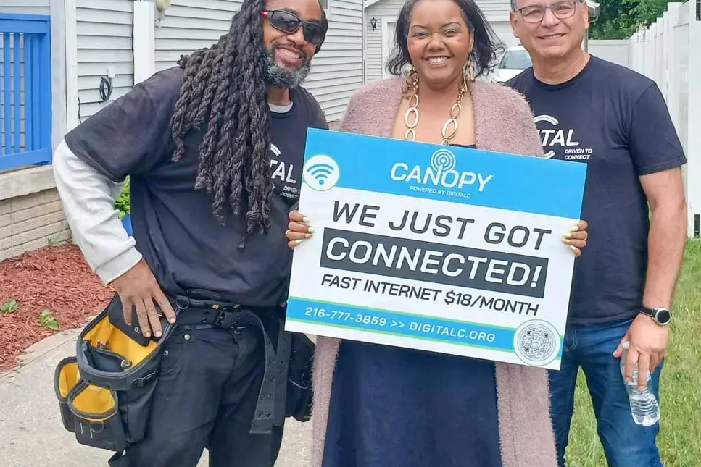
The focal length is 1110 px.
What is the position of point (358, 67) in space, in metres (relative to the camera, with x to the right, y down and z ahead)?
(0.15, -2.94, 19.59)

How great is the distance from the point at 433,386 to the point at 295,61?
0.89 meters

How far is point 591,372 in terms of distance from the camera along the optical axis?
297cm

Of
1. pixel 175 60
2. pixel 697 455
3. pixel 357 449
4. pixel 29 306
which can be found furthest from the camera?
pixel 175 60

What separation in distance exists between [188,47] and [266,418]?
9536 millimetres

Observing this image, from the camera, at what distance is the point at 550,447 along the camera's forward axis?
104 inches

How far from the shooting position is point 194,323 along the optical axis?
277cm

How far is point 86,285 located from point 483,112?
17.0ft

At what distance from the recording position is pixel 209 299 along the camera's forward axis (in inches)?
109

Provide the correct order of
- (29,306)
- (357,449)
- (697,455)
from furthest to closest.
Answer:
(29,306) → (697,455) → (357,449)

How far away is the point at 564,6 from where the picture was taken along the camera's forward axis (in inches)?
111

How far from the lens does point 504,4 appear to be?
122 ft

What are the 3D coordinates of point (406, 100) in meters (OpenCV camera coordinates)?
(0.14, -0.32, 2.68)

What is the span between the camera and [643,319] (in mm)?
2799

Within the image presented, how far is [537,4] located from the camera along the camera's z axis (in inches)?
112

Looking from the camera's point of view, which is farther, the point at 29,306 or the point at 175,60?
the point at 175,60

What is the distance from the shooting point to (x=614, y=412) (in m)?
2.96

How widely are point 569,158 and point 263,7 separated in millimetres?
873

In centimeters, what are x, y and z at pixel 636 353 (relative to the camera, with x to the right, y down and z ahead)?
(73, 31, 280)

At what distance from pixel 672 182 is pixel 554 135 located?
1.07 ft

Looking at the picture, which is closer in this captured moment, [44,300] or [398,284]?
[398,284]

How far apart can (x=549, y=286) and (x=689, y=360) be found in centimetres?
349

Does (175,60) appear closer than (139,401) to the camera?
No
